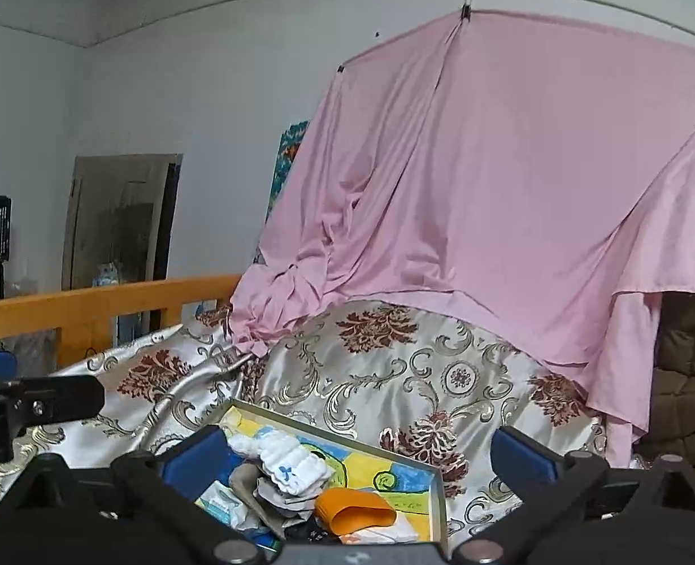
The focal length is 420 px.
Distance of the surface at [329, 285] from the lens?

106.4 cm.

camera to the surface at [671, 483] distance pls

6.4 cm.

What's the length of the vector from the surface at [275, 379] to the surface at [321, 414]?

11.1 cm.

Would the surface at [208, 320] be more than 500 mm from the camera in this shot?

Yes.

